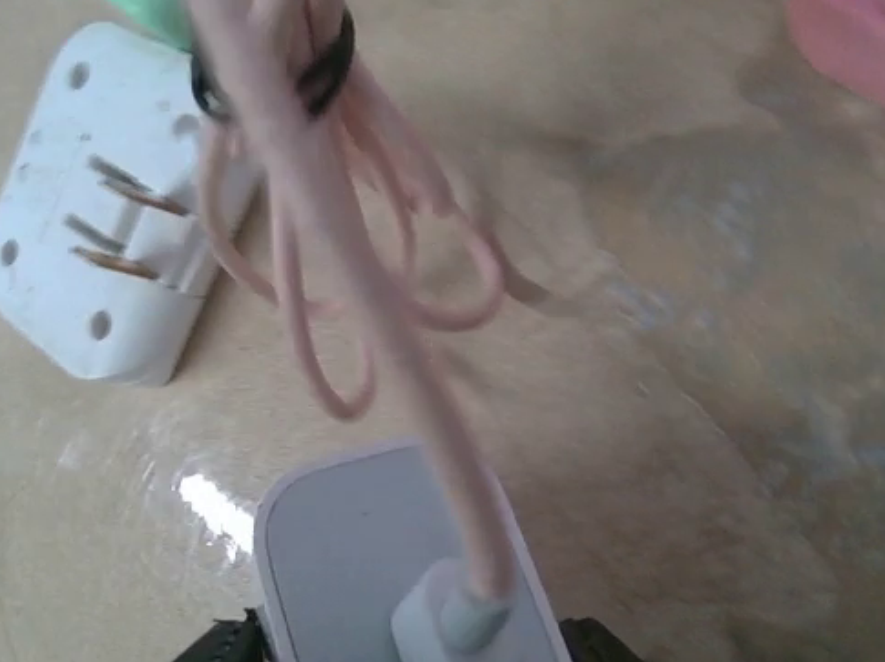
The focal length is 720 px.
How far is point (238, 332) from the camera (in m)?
0.140
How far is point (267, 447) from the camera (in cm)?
13.5
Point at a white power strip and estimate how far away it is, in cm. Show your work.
Location: (104, 161)
Opposite edges: (58, 366), (178, 52)
Span in the image = sqrt((178 - 58)^2 + (366 - 52)^2) = 336 px
True span: about 6.4 cm
Distance from the camera = focal length * true span / span in the image = 720 * 6.4 / 336 = 13.7 cm
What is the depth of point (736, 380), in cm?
9.7
